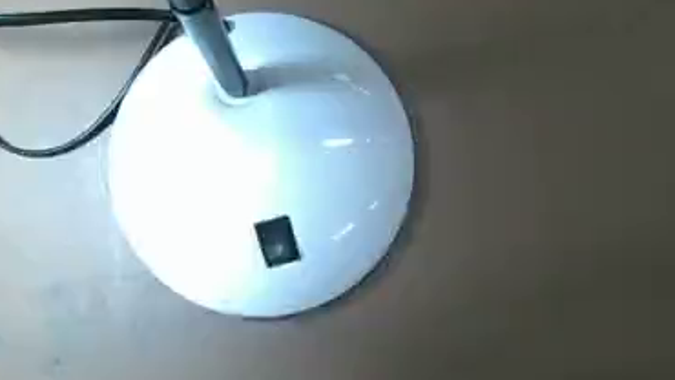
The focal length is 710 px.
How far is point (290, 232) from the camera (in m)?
0.307
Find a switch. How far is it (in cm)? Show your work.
Position in the image: (278, 242)
Edges: (271, 220), (283, 264)
Apparent size = sqrt((283 - 271)**2 + (264 - 220)**2) = 46 px
Actual size ~ 2.0 cm
Distance from the camera = focal length * actual size / apparent size = 710 * 2.0 / 46 = 30.9 cm
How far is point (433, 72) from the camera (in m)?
0.332
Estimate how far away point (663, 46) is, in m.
0.332
